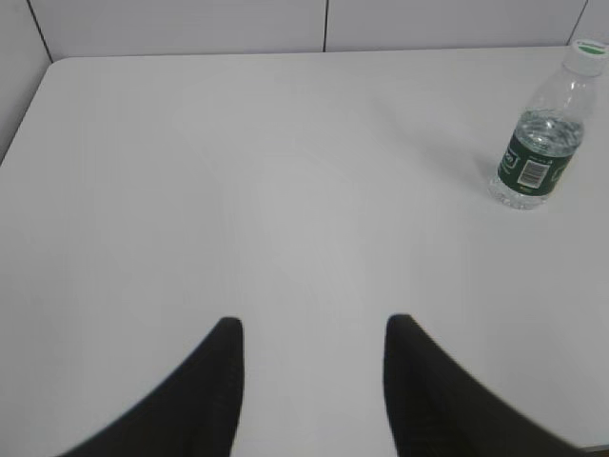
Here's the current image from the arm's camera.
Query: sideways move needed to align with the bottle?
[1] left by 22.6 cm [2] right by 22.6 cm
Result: [2] right by 22.6 cm
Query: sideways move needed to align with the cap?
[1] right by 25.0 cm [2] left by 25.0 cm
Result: [1] right by 25.0 cm
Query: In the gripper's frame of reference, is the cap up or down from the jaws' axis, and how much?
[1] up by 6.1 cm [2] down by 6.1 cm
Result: [1] up by 6.1 cm
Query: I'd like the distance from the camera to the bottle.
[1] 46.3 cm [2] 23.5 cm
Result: [1] 46.3 cm
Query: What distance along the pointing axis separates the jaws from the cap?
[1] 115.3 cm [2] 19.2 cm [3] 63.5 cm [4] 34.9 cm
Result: [4] 34.9 cm
